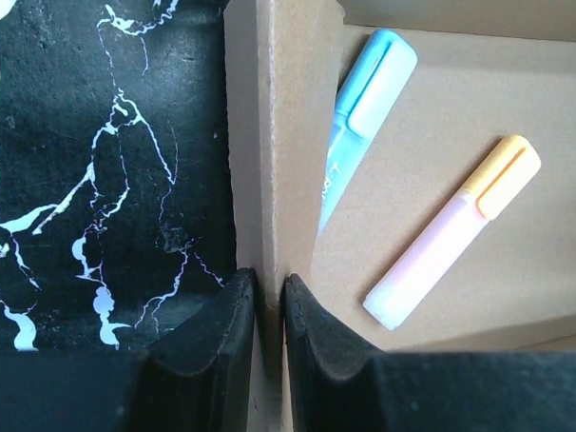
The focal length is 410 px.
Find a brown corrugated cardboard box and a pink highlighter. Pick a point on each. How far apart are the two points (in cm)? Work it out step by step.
Brown corrugated cardboard box: pixel (555, 71), depth ≈ 21.4 cm
Pink highlighter: pixel (508, 170), depth ≈ 20.4 cm
Offset in the image plane ≈ 6.2 cm
Depth offset = 21.4 − 20.4 = 1.0 cm
Straight-line distance = √(offset in the image plane² + depth offset²) = √(6.2² + 1.0²) = 6.3 cm
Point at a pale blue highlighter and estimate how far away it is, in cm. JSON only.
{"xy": [378, 75], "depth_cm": 16.9}
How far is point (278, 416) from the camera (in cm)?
13.4
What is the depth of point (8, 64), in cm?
14.4
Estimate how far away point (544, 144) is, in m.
0.225
